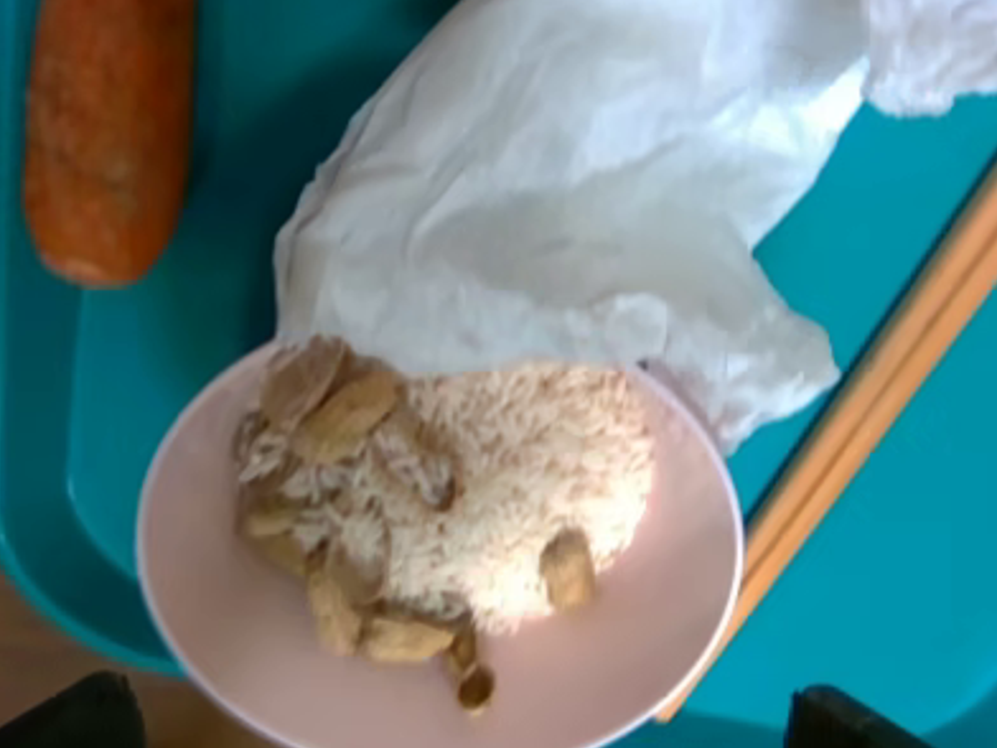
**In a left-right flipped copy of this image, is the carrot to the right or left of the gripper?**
right

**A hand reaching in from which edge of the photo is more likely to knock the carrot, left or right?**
left

